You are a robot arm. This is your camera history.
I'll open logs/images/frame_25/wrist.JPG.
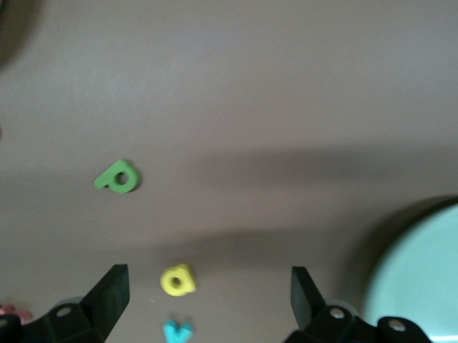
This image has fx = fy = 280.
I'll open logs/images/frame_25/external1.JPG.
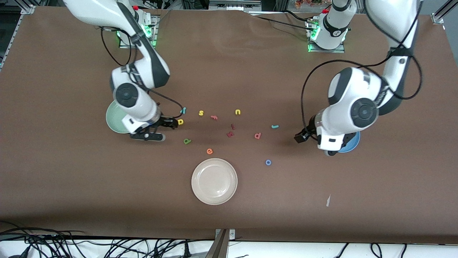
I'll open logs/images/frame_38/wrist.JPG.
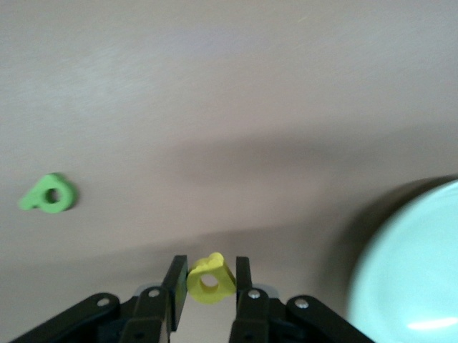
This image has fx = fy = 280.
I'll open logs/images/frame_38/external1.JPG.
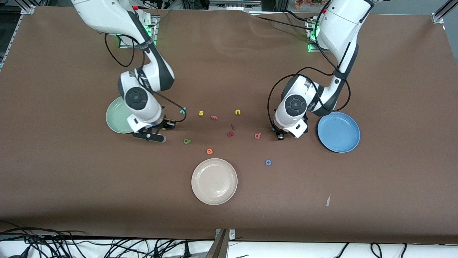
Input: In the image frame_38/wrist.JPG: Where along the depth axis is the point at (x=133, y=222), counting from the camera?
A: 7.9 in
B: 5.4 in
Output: A
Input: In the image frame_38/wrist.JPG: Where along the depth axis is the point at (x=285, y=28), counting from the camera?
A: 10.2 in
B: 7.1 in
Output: B
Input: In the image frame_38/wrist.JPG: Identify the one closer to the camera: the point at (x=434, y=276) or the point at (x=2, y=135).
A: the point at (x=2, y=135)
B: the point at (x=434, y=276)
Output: A
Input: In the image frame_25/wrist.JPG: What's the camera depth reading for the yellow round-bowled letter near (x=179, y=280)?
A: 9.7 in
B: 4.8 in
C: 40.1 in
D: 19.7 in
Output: A
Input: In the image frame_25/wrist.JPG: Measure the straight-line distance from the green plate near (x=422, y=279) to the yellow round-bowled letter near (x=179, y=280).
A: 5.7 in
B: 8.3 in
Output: B
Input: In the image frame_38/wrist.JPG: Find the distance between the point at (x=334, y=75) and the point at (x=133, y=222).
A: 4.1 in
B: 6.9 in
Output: B
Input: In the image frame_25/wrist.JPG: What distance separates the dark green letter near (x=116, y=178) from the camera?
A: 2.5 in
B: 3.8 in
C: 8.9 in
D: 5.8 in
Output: C
